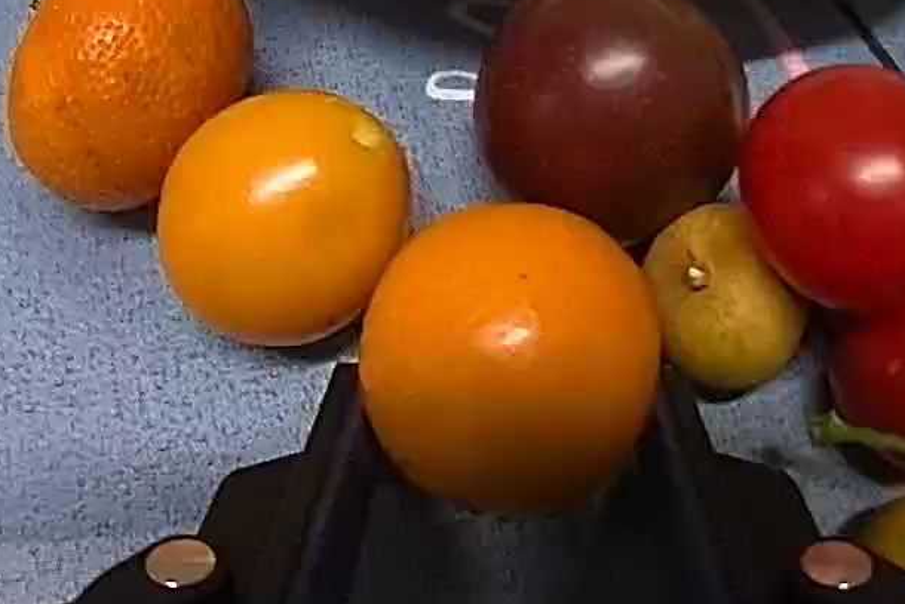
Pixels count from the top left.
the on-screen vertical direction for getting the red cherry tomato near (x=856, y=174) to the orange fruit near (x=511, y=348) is down
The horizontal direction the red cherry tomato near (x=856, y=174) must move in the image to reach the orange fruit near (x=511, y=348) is left.
